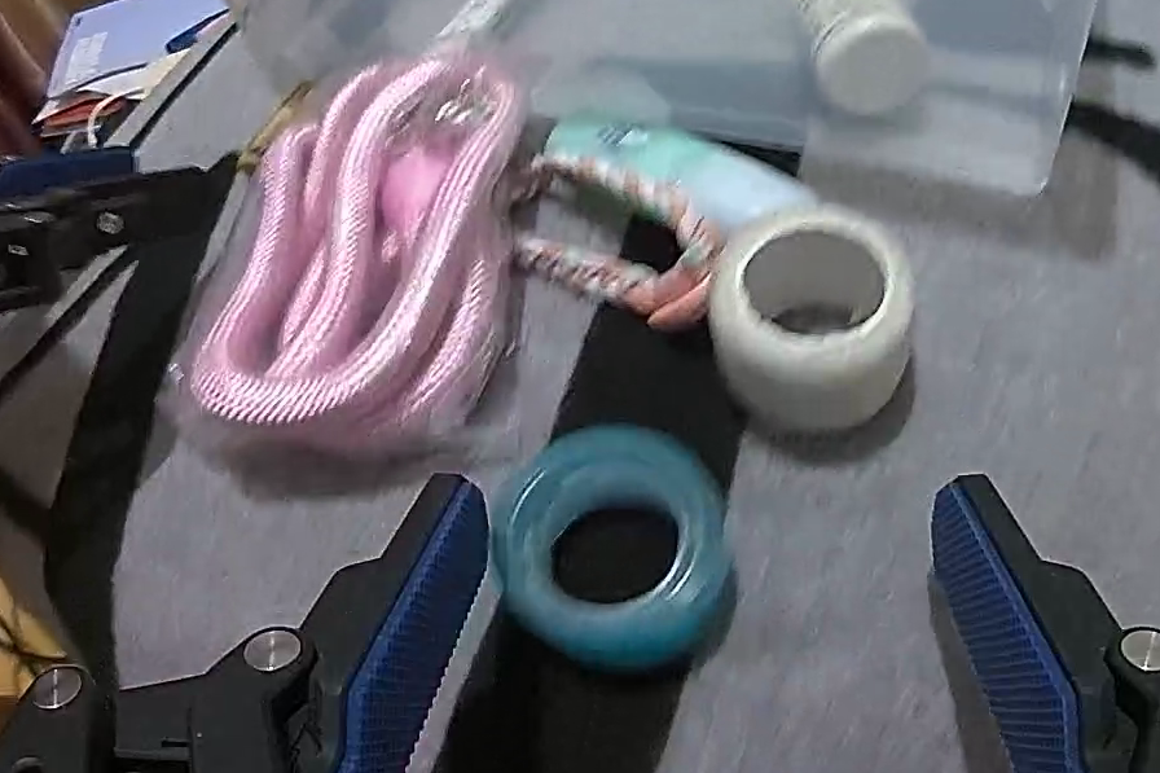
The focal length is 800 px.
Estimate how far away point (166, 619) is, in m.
0.14
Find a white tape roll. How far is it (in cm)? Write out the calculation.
Pixel: (809, 264)
Edges: (811, 207), (811, 431)
Size in pixels = 431 − 207 = 224 px
True size ≈ 4.2 cm
Depth = focal length × true size ÷ size in pixels = 800 × 4.2 ÷ 224 = 15.0 cm
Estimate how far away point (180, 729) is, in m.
0.06
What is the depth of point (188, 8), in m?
0.77
